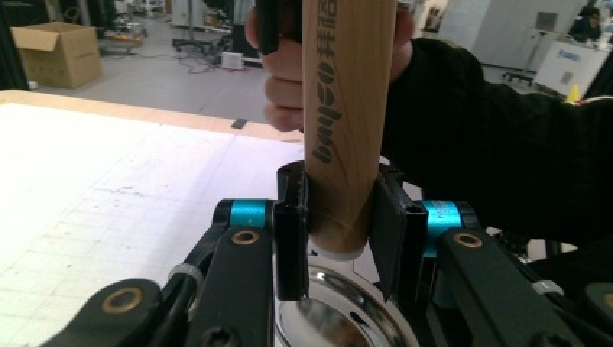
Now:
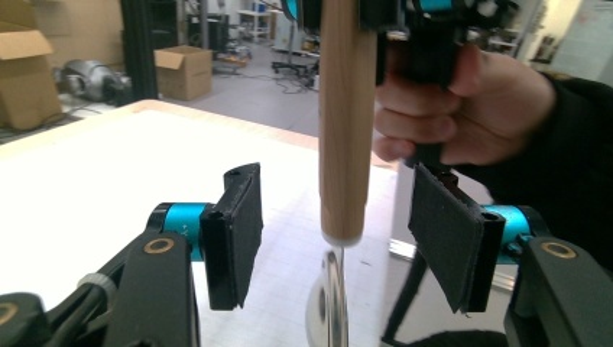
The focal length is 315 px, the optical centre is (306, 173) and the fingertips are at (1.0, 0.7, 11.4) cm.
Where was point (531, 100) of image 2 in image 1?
[399, 61]
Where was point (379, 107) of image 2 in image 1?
[269, 76]
